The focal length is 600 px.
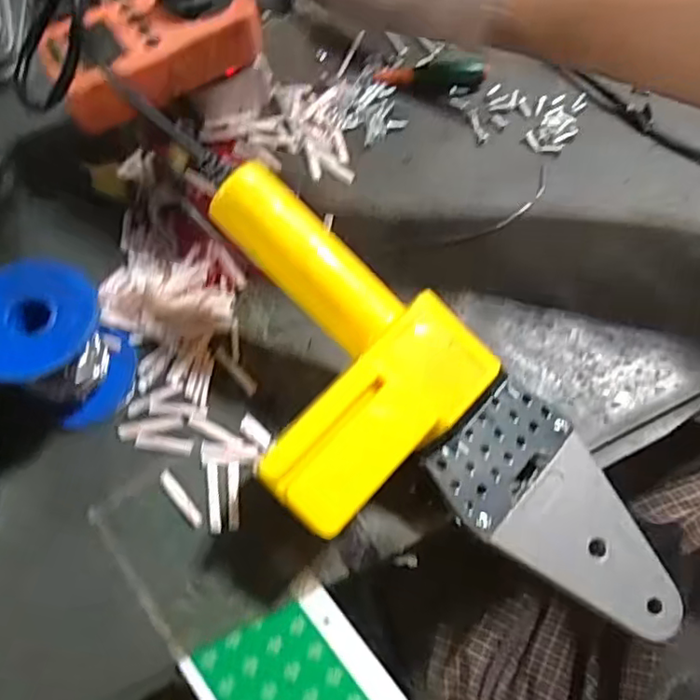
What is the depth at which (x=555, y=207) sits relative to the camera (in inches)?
14.78

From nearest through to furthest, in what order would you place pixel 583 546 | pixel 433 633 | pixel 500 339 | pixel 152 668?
pixel 152 668, pixel 583 546, pixel 500 339, pixel 433 633

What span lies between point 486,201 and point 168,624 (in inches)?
11.60

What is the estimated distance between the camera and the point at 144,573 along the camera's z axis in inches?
10.59

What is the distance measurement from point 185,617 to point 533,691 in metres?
0.240

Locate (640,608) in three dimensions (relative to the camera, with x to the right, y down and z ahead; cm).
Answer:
(13.2, 11.8, 27.9)

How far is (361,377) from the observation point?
253 mm

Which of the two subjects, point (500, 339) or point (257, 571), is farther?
point (500, 339)

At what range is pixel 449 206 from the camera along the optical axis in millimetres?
378

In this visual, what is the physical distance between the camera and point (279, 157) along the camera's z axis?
0.394m

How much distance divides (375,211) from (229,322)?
11.5 centimetres

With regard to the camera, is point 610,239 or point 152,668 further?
point 610,239

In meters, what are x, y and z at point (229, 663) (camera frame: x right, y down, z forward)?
(-0.053, 0.138, 0.256)

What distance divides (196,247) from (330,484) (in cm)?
17.5

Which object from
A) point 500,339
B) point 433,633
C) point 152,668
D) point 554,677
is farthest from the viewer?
point 433,633

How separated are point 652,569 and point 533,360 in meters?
0.113

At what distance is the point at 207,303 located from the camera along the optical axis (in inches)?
13.27

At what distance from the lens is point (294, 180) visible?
386 millimetres

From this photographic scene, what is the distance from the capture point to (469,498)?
26.8cm

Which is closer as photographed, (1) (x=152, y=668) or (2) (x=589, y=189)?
(1) (x=152, y=668)

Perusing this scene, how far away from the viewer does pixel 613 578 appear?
0.911ft

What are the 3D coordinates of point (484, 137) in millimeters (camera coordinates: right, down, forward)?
(87, -139, 408)

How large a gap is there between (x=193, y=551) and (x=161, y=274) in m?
0.156
